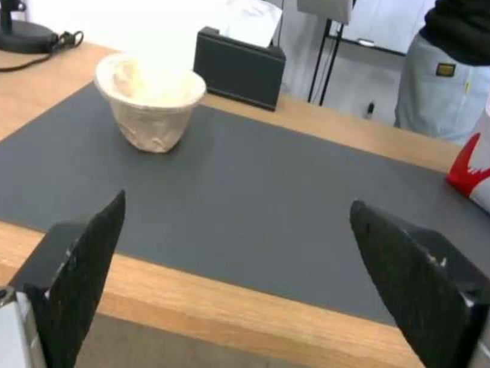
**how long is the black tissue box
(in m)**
0.19m

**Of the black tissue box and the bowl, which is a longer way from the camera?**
The black tissue box

